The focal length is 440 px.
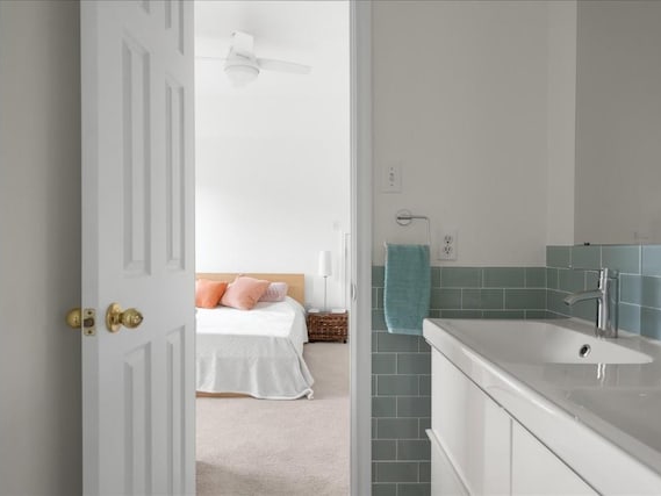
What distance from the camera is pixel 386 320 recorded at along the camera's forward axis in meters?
1.67

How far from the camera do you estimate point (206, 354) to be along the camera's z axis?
3367 millimetres

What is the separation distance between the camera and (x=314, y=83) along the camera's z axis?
4454 millimetres

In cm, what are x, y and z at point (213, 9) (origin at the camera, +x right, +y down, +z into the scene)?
(-79, -160, 293)

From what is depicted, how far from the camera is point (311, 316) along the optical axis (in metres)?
5.25

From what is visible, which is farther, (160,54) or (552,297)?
(552,297)

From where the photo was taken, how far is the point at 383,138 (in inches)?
66.4

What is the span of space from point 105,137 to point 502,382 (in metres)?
1.04

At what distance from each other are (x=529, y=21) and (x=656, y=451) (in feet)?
5.51

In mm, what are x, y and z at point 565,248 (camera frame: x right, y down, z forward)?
(852, 0, 1584)

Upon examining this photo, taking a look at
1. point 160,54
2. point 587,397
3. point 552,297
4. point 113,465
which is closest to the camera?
point 587,397

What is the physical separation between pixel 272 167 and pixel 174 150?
13.6ft

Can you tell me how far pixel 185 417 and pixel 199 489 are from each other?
0.79 m

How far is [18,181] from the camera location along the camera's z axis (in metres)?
0.99

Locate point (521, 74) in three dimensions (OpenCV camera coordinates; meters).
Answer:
(0.74, -0.67, 1.69)

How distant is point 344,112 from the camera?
521 centimetres

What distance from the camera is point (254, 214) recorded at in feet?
18.4

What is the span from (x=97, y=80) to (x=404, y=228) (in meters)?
1.12

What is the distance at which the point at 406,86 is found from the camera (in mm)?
1686

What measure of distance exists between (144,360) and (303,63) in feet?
10.7

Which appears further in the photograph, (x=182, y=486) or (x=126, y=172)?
(x=182, y=486)

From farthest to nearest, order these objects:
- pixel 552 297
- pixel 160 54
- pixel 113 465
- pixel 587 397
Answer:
1. pixel 552 297
2. pixel 160 54
3. pixel 113 465
4. pixel 587 397
